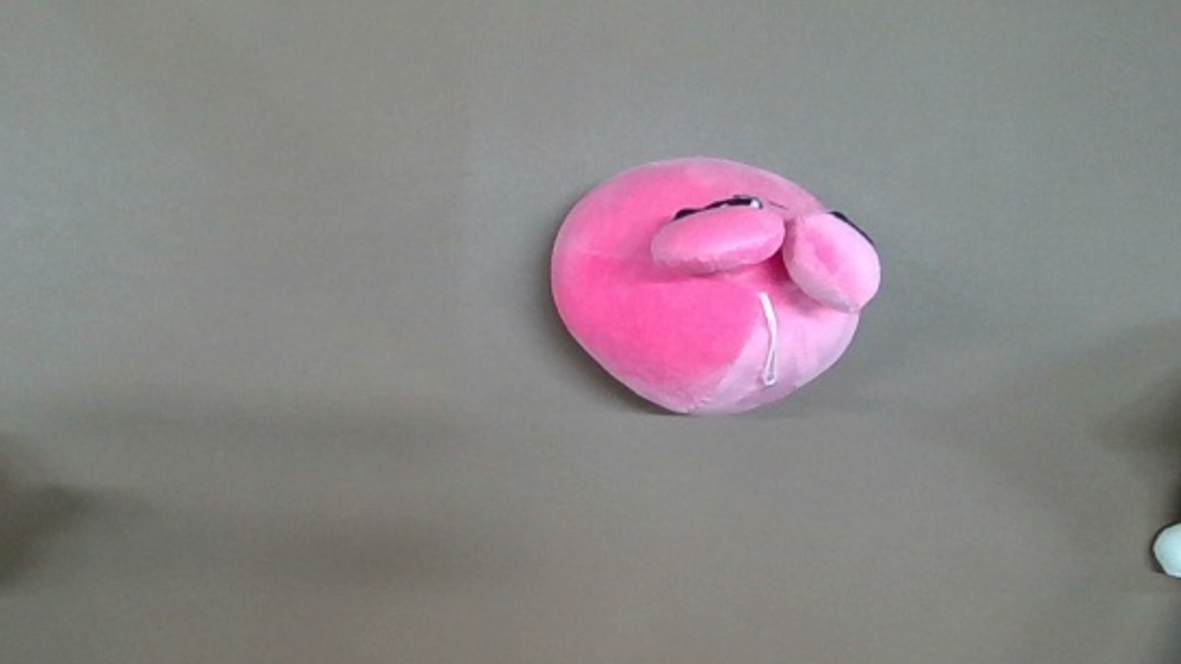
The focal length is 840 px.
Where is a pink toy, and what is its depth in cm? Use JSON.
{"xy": [708, 280], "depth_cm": 44.2}
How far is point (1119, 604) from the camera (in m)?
0.621
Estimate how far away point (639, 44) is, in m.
0.558
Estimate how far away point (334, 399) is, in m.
0.598
